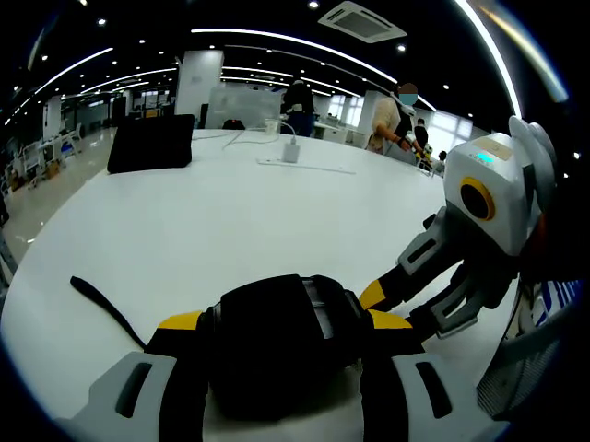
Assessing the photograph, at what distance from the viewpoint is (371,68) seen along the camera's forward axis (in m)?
3.290

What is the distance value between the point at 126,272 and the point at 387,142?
1.671 meters

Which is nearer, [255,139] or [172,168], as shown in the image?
[172,168]

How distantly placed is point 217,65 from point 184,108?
142.5 cm

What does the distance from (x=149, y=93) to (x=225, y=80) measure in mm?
2477

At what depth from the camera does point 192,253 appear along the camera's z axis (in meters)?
0.195

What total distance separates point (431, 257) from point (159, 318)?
221 millimetres

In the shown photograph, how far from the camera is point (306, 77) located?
16.023ft

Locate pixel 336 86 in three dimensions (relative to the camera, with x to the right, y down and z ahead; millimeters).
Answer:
(1507, -4499, 5080)

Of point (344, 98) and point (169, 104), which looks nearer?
point (169, 104)

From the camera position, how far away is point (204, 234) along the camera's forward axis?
0.738 ft

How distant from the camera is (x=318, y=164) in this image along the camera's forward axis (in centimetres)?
58.6

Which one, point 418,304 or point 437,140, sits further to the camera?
point 437,140

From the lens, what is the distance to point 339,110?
5378 mm

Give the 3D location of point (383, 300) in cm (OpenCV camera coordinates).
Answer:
(7.0, 5.8, 12.8)

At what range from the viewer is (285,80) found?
199.34 inches

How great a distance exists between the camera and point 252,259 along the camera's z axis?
0.208 meters

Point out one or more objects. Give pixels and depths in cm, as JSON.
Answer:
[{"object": "black tape measure", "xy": [277, 354], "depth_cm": 6.1}]
